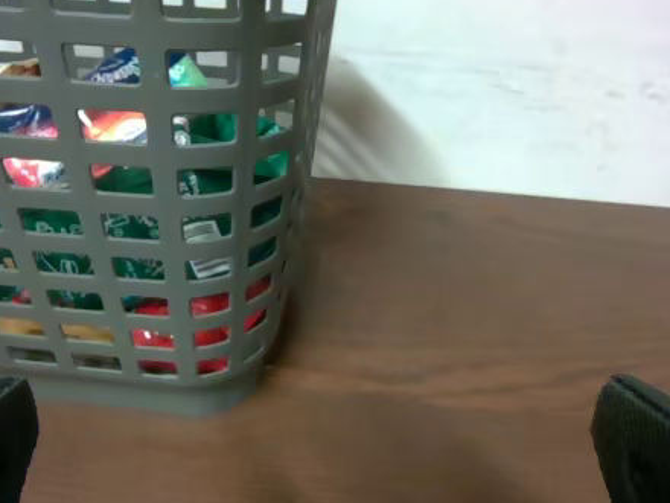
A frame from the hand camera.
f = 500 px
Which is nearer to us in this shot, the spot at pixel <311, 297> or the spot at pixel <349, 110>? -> the spot at pixel <311, 297>
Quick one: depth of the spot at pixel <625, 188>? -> 61.1 cm
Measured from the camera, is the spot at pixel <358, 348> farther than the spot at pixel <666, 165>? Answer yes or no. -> no
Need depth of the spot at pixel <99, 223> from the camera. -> 20.4 cm
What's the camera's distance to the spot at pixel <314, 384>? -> 33.2 cm
